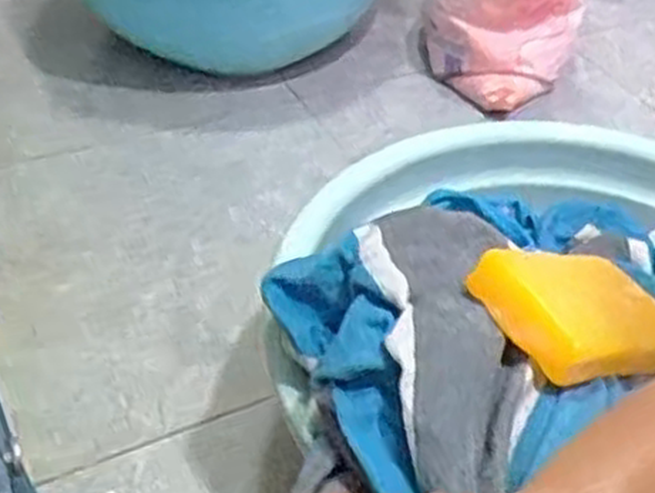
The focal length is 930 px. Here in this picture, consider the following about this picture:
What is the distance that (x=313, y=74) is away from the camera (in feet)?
2.933

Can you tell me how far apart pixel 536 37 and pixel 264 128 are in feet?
0.853

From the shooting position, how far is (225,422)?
0.579 metres

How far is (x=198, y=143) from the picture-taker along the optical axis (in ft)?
2.644

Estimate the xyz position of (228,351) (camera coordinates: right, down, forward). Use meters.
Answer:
(-0.064, 0.068, 0.618)

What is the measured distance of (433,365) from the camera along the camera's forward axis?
0.340 metres

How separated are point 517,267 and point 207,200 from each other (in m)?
0.412

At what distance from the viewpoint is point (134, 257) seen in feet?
2.309

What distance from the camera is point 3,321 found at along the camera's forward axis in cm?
63.3

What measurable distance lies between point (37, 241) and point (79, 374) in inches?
5.91

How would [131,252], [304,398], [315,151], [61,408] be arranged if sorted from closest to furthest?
[304,398] → [61,408] → [131,252] → [315,151]

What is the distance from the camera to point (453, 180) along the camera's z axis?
58.2 centimetres

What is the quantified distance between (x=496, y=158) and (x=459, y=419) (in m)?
0.285

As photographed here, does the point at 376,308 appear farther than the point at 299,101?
No

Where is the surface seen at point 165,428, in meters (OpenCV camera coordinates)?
(-0.096, 0.108, 0.576)

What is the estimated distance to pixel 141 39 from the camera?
852 mm

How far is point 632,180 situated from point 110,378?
35.5 centimetres

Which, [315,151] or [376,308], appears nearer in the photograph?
[376,308]

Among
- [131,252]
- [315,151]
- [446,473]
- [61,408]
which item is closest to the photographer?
[446,473]

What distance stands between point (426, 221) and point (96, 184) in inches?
16.24

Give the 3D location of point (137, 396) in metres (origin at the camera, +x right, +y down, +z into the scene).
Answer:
(-0.116, 0.092, 0.590)

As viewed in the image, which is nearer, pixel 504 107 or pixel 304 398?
pixel 304 398

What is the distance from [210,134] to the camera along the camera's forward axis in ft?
2.671
